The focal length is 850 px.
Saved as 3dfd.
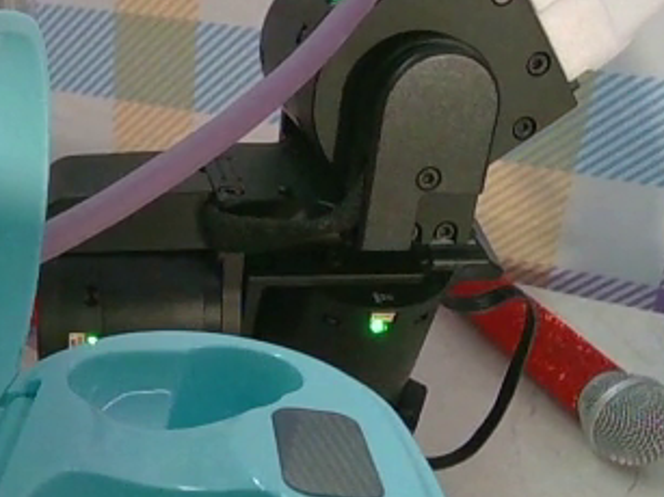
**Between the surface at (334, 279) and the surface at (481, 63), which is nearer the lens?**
The surface at (481, 63).

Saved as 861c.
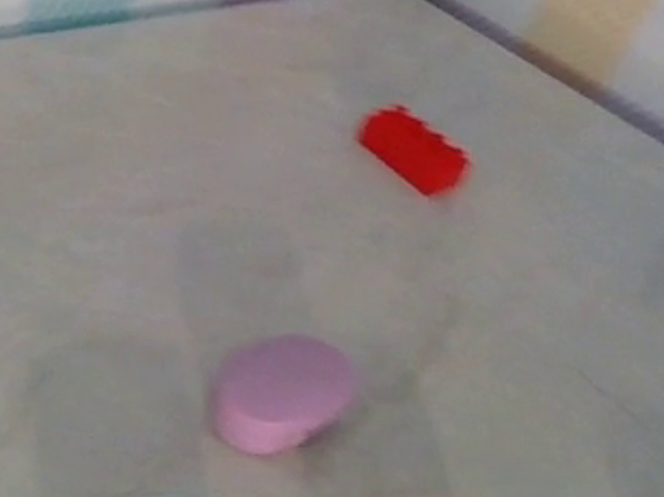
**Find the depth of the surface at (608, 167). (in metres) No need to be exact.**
0.63 metres.

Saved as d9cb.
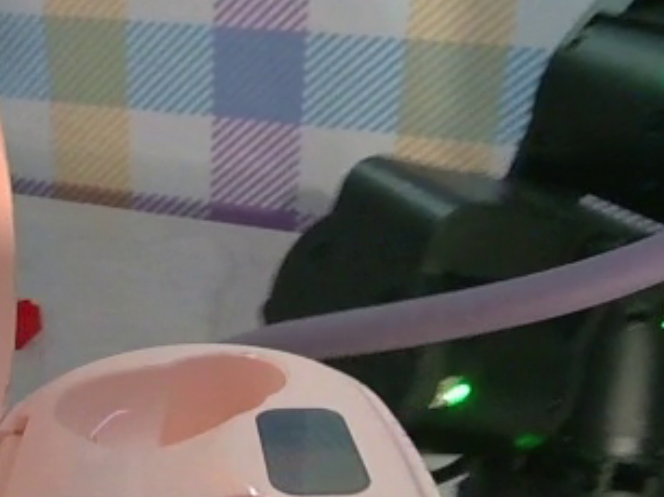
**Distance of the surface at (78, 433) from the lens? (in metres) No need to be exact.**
0.09 metres.

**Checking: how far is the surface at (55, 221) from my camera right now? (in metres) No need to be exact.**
0.75 metres.

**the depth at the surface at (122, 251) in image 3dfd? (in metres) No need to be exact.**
0.24 metres.

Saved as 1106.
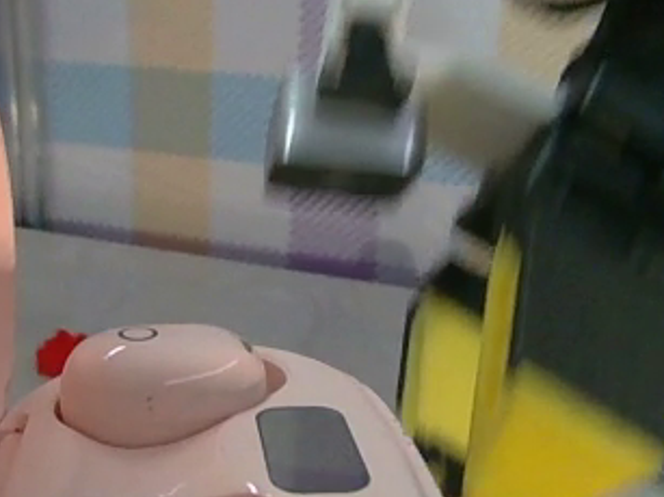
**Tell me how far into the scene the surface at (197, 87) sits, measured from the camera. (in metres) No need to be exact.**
0.84 metres.

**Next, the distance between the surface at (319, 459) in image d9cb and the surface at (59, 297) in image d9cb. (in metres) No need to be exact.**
0.59 metres.

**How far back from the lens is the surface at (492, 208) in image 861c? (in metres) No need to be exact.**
0.54 metres.

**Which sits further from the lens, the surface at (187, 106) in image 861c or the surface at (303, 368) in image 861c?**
The surface at (187, 106) in image 861c.

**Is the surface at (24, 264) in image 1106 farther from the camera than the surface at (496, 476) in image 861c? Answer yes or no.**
Yes.

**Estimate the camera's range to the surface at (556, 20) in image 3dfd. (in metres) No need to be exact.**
0.23 metres.

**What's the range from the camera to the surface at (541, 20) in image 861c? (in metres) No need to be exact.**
0.81 metres.

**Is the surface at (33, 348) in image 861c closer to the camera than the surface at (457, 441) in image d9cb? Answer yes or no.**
No.

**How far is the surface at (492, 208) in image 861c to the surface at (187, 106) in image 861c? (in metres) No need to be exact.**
0.20 metres.

